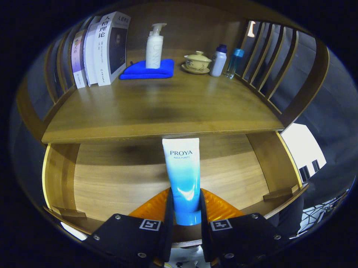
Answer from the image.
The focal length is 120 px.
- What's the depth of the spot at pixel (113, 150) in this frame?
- Around 25.4 cm
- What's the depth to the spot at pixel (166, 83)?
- Around 26.4 cm
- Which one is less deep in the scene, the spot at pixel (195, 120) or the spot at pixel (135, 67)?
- The spot at pixel (195, 120)
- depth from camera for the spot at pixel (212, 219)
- Around 6.8 cm
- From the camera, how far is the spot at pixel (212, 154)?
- Around 27.6 cm
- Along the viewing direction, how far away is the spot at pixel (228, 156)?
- Around 27.5 cm
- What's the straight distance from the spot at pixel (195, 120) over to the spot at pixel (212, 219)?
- Around 15.5 cm
